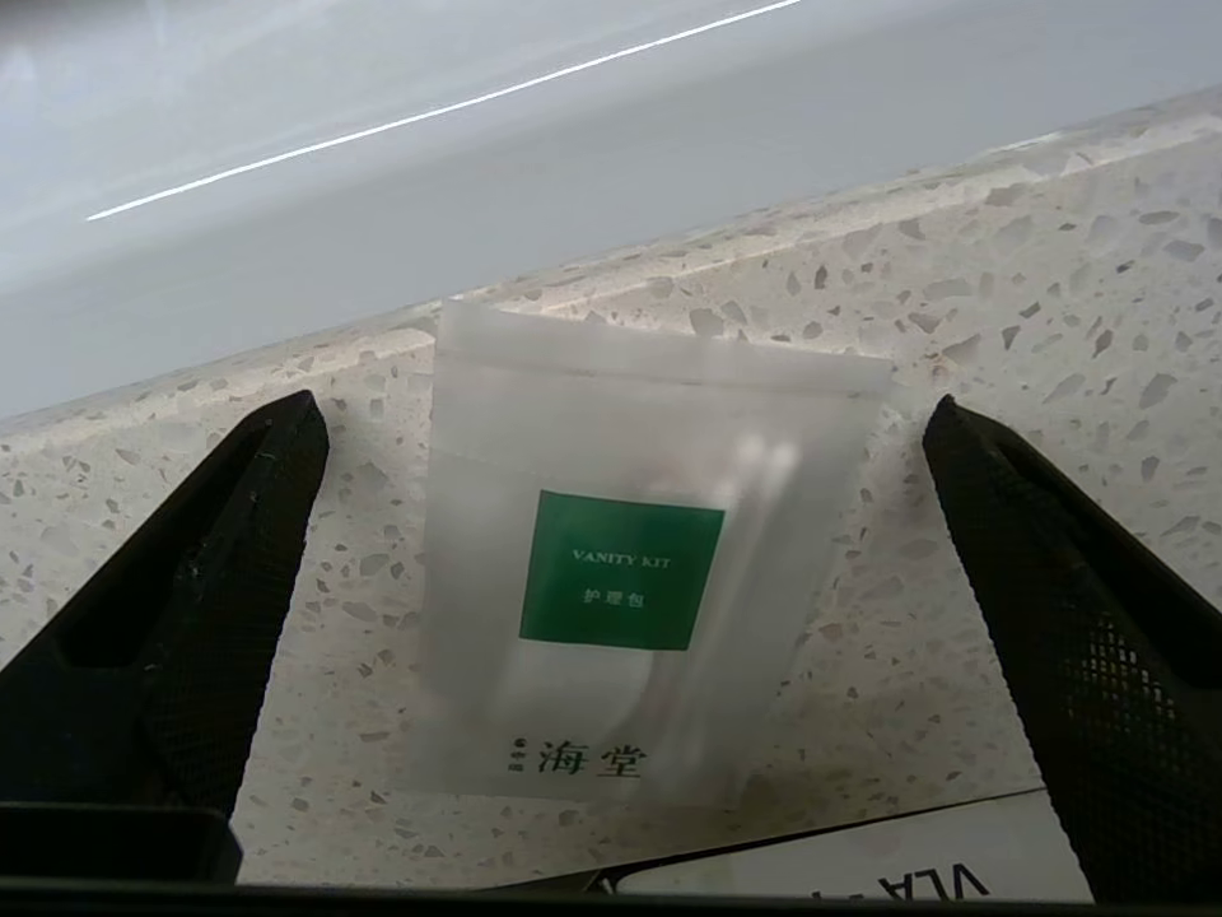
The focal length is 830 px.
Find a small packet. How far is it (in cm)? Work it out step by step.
Position in the image: (647, 454)
Edge pixels: (426, 544), (812, 594)
Apparent span = √((812 − 426)² + (594 − 544)²) = 389 px
Physical span ≈ 6.7 cm
Distance from the camera = focal length × physical span ÷ apparent span = 830 × 6.7 ÷ 389 = 14.3 cm
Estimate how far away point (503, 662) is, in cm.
14.9
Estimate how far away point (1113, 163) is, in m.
0.114
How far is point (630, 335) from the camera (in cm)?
12.3
